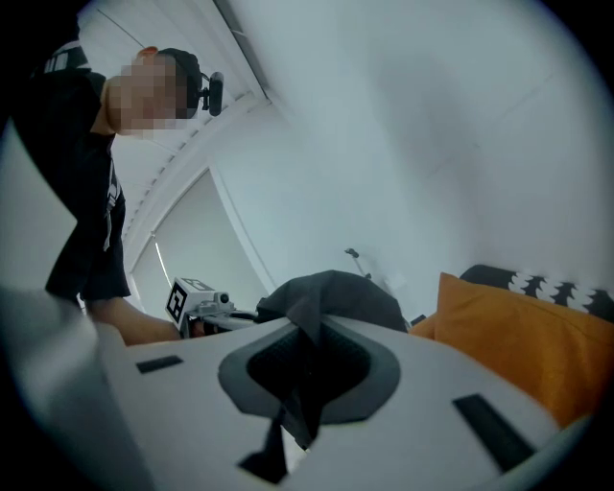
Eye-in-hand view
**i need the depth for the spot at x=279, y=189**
1.23 metres.

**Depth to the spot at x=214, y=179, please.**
1.33 metres.

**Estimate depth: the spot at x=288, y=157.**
1.22 metres.

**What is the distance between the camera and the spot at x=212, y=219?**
1.49 metres.

